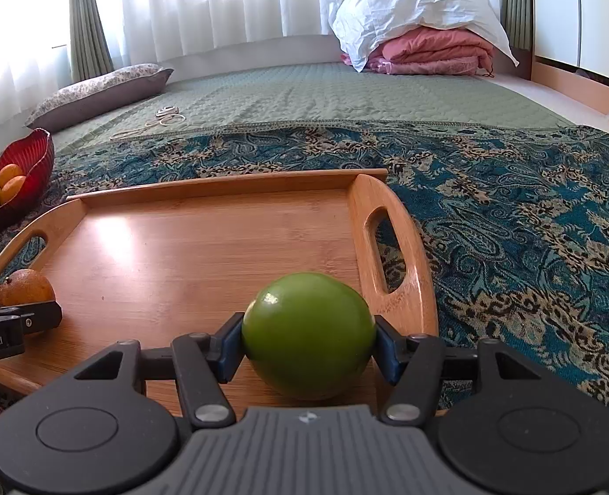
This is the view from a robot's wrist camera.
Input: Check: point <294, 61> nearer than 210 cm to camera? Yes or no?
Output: yes
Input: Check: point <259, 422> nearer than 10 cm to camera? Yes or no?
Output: yes
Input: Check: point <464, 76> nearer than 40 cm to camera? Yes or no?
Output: no
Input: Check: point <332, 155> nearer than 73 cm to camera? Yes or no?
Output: yes
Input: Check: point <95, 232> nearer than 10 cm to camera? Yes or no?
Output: no
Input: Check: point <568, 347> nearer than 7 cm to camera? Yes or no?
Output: no
